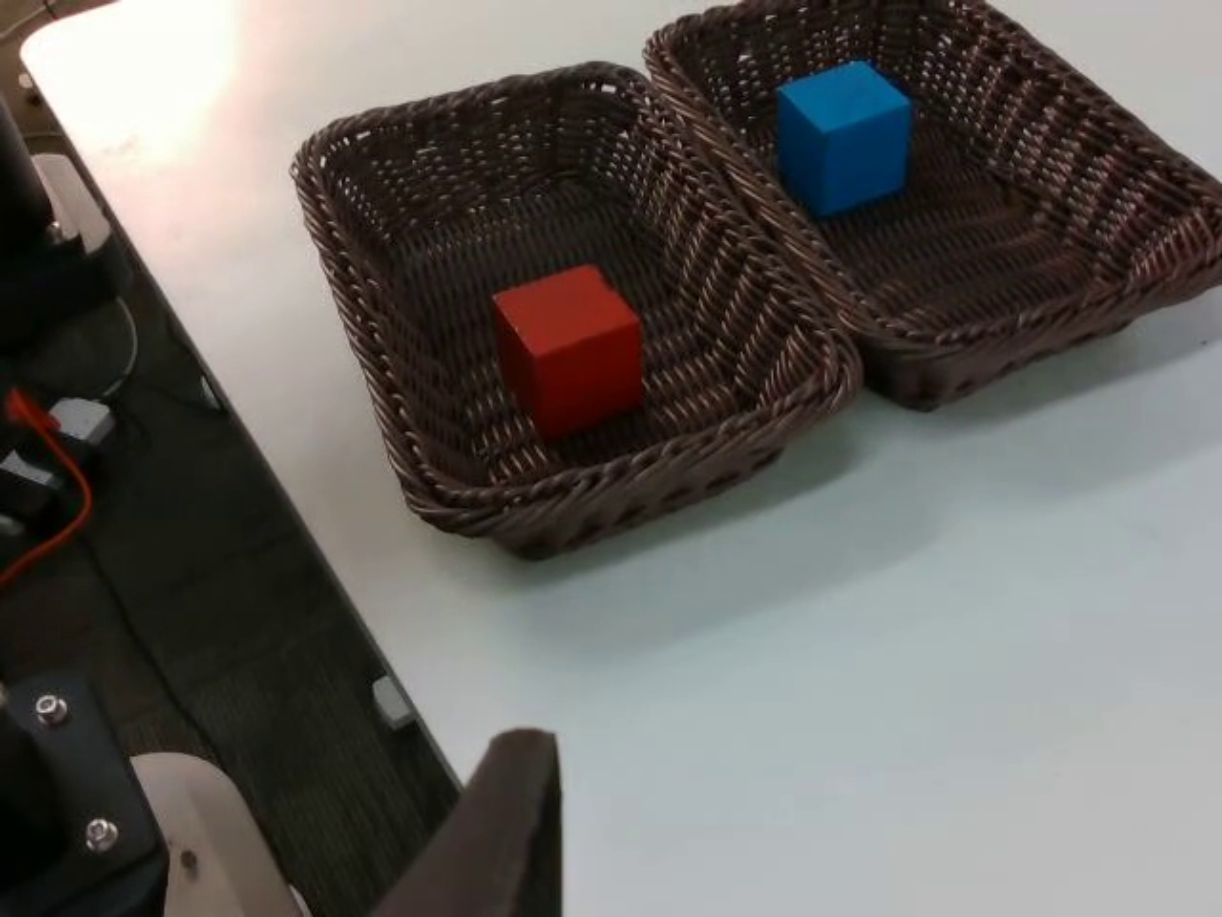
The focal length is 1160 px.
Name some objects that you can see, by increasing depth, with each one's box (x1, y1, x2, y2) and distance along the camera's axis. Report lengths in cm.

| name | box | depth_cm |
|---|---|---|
| red cube | [495, 266, 643, 439] | 48.9 |
| blue cube | [777, 61, 913, 216] | 57.4 |
| brown wicker basket | [645, 0, 1222, 409] | 60.4 |
| brown wicker basket | [294, 65, 861, 556] | 62.9 |

